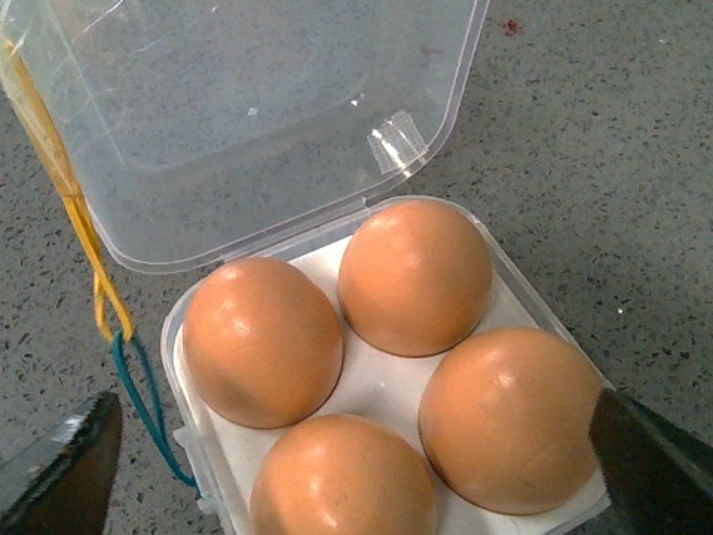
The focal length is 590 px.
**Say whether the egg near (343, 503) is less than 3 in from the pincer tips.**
yes

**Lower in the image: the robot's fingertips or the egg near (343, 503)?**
the egg near (343, 503)

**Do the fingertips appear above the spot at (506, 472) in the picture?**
yes

